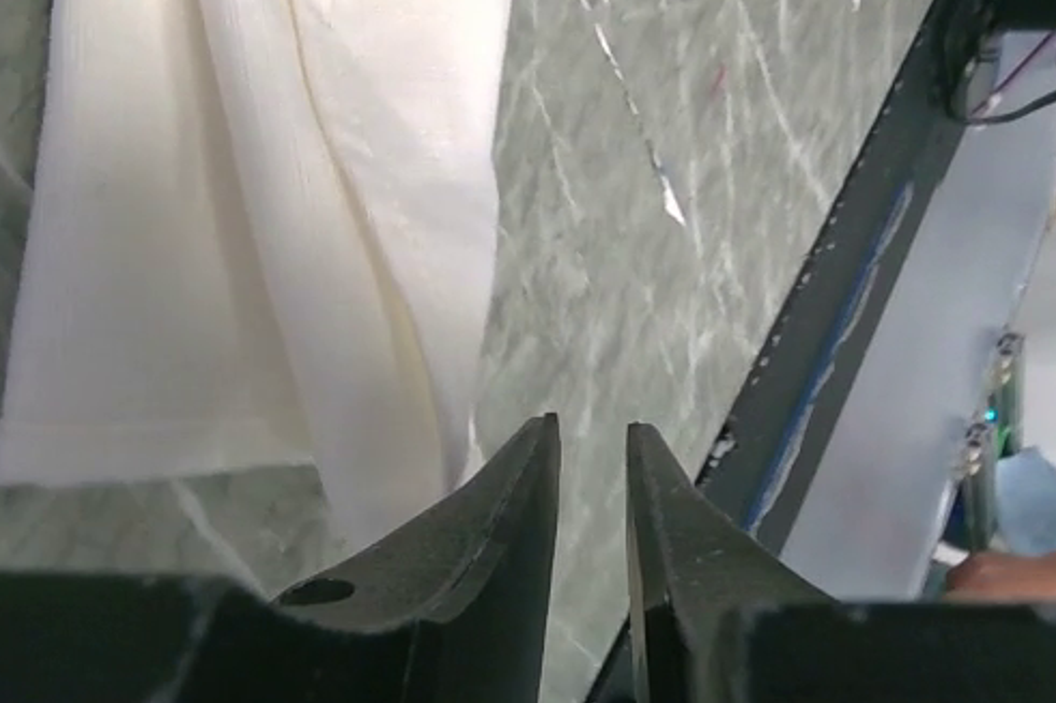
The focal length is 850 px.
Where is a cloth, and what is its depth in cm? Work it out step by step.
Position in the image: (257, 274)
Edges: (44, 128), (495, 189)
Size in pixels = √((495 − 44)² + (189 − 128)²) = 455 px
Physical size ≈ 8.2 cm
Depth = focal length × physical size ÷ size in pixels = 850 × 8.2 ÷ 455 = 15.3 cm
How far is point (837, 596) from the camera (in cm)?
59.4
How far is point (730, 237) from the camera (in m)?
0.348
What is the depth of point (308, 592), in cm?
7.6
